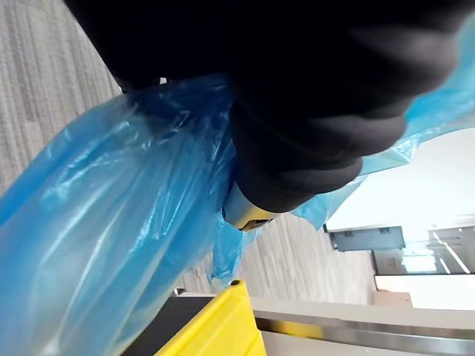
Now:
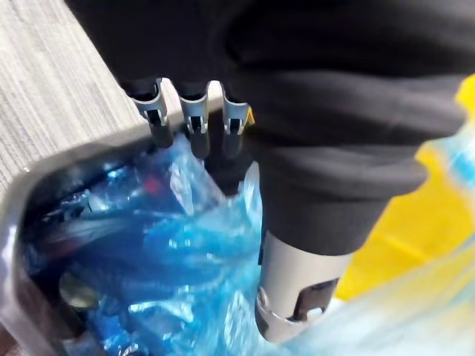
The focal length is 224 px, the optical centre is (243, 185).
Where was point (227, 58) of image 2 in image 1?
on the gripper
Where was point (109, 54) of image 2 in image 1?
on the gripper
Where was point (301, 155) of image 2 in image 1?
moved
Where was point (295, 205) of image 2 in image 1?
on the gripper
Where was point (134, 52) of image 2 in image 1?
on the gripper
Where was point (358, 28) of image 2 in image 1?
on the gripper
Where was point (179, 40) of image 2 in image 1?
on the gripper
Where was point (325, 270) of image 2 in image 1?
on the gripper
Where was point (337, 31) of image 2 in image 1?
on the gripper
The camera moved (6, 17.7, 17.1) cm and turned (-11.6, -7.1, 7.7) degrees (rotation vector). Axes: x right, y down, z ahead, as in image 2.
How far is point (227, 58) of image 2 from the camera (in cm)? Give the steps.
Match in image 1: it moves with the camera, so can't triangulate
Depth ≈ 6.6 cm
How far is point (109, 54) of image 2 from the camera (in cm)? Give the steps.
Match in image 1: it moves with the camera, so can't triangulate
Depth ≈ 8.2 cm
